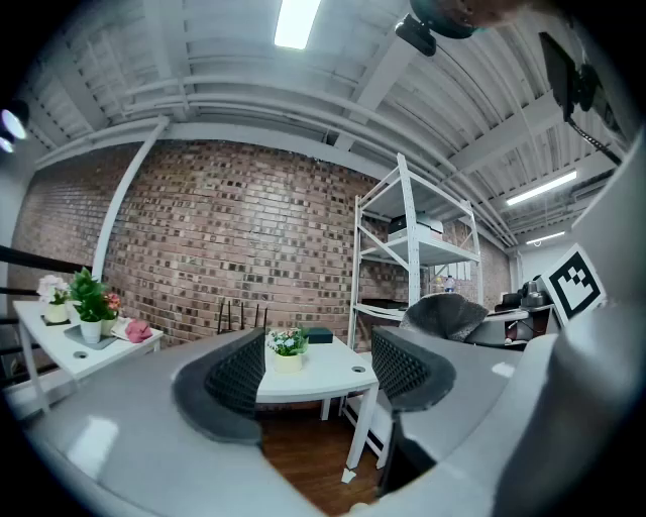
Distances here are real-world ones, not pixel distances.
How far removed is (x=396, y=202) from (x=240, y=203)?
1.247m

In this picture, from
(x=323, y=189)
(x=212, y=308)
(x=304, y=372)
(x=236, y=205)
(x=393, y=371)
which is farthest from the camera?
(x=323, y=189)

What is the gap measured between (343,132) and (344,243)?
1.085 metres

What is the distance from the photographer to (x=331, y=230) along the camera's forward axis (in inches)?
50.05

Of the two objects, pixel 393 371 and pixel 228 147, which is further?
pixel 228 147

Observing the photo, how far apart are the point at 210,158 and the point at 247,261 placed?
3.358 feet

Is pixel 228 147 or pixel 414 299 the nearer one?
pixel 414 299

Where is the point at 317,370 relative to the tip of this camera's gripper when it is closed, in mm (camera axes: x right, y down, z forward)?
(-30, 474, 486)

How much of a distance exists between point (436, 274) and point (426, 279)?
20.3 centimetres

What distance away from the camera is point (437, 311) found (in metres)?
0.173

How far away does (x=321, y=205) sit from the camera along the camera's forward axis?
1286 mm

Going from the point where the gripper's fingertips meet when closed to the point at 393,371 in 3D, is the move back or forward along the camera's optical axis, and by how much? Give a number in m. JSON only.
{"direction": "back", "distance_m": 0.045}

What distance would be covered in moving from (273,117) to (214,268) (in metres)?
1.811

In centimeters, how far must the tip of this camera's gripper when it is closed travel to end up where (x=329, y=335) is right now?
97.6

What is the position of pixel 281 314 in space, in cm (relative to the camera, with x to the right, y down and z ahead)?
(-29.4, 42.9, 102.3)

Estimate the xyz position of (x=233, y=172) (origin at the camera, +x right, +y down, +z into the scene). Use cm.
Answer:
(-75.2, -70.0, 109.4)

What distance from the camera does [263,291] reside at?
40.07 inches

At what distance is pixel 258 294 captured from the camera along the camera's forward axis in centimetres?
100.2

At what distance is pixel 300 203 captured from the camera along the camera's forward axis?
1.228 meters

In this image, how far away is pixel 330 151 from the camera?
1.439 meters

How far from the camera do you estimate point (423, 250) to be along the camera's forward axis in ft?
2.853

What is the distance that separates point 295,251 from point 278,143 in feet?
3.589

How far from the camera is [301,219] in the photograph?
1205 mm

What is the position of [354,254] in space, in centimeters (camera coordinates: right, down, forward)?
(26.8, 0.4, 124.2)

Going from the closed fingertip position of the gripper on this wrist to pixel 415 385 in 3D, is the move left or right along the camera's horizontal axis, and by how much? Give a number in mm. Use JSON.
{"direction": "right", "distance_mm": 32}

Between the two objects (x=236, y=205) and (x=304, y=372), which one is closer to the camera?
(x=304, y=372)

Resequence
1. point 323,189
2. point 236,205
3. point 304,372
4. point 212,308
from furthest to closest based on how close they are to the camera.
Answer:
point 323,189
point 236,205
point 212,308
point 304,372
